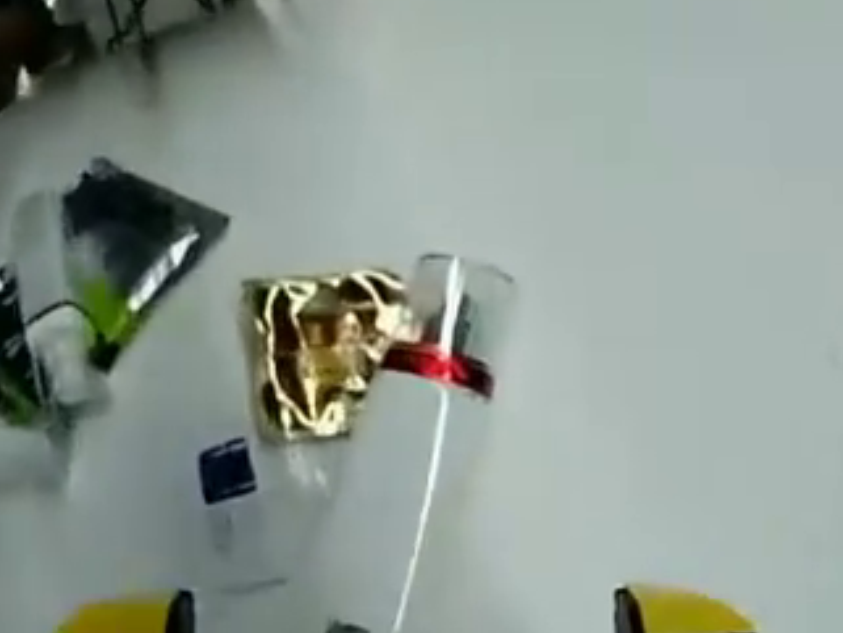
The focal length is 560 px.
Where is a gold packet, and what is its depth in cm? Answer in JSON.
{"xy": [319, 358], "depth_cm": 20.8}
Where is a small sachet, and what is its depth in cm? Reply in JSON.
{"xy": [224, 479], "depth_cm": 19.6}
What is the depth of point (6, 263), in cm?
25.8
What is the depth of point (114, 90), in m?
0.334
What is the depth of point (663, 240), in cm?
23.9
